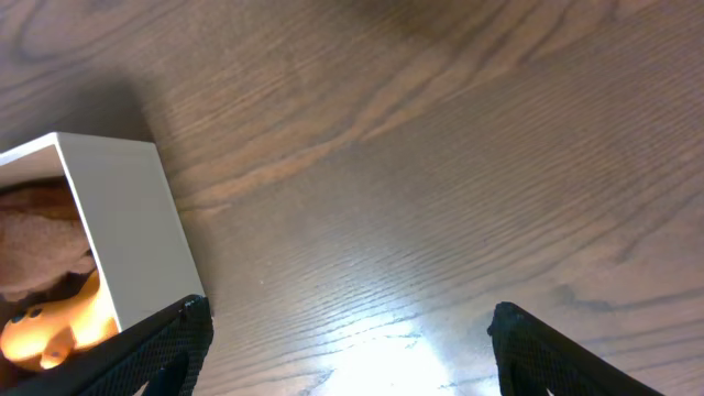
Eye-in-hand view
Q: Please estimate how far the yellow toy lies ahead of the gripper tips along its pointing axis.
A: 156 mm
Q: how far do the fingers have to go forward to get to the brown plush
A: 186 mm
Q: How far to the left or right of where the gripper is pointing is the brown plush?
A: left: 264 mm
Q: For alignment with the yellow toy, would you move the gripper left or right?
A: left
